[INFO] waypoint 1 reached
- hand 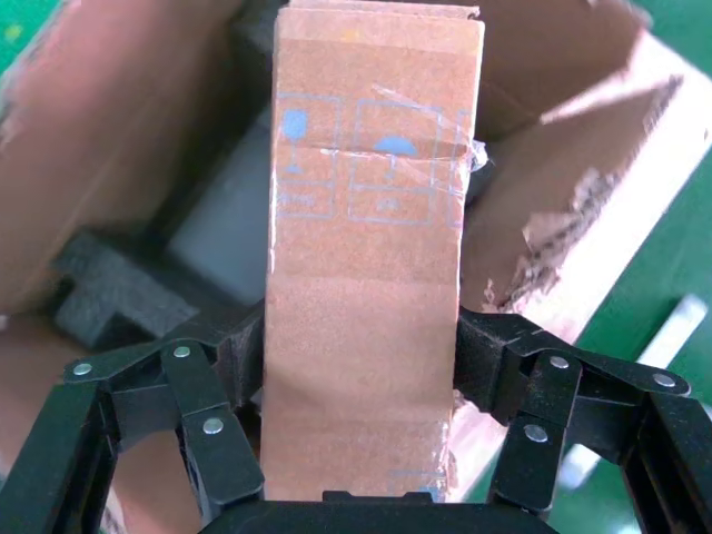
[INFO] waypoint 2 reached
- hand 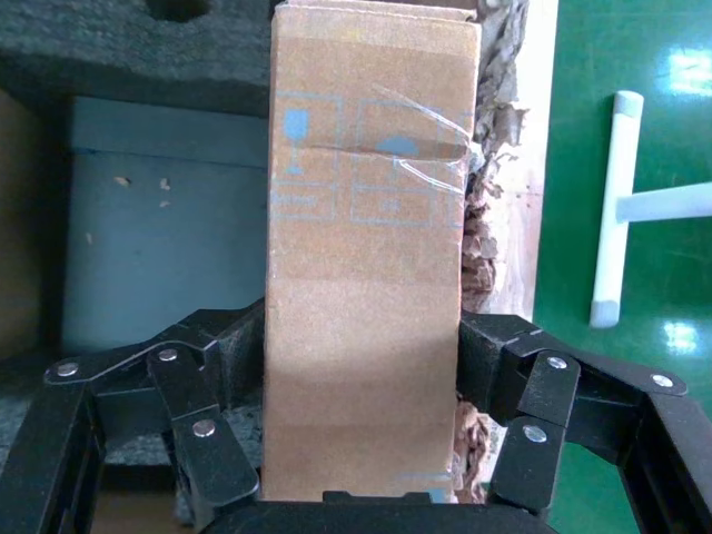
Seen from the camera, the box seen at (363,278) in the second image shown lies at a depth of 12.6 cm.
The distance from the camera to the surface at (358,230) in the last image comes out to 12.5 cm.
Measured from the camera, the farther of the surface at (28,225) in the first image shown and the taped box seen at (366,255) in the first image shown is the surface at (28,225) in the first image shown.
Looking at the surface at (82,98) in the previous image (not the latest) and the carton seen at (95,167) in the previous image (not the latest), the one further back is the carton seen at (95,167) in the previous image (not the latest).
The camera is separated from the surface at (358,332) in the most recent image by 12.7 cm.
